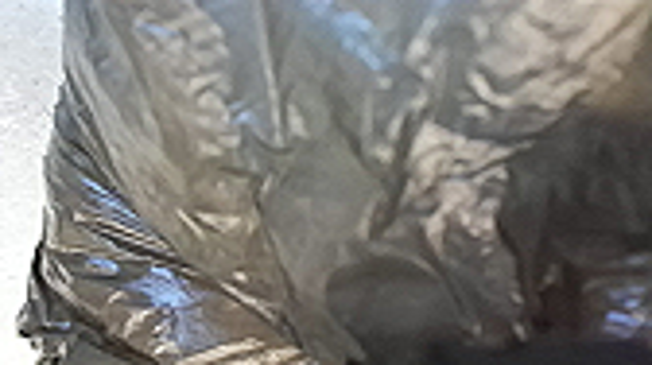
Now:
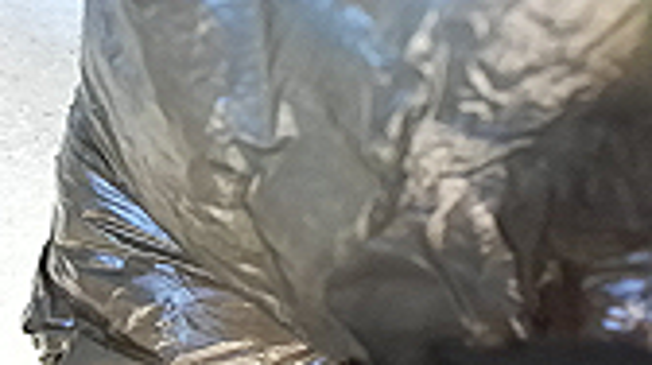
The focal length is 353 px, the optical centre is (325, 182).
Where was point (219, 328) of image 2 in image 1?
[218, 331]
